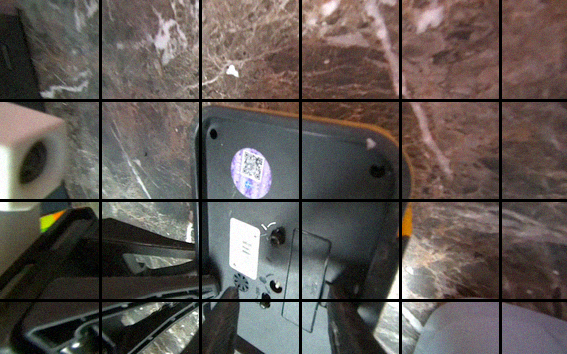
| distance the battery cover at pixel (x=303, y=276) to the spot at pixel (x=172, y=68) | 15.9 cm |
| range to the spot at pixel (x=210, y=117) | 9.5 cm |
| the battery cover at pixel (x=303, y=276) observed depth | 9.8 cm |
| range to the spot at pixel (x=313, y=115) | 11.0 cm |
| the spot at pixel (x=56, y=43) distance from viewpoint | 20.7 cm |
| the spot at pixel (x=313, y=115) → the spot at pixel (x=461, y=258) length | 10.0 cm |
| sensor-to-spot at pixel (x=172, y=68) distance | 14.6 cm |
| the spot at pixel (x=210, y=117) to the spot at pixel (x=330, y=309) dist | 9.9 cm |
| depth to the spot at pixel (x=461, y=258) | 9.7 cm |
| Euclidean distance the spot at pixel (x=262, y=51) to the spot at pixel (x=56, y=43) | 25.2 cm |
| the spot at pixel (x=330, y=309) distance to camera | 8.7 cm |
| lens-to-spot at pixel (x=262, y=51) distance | 11.3 cm |
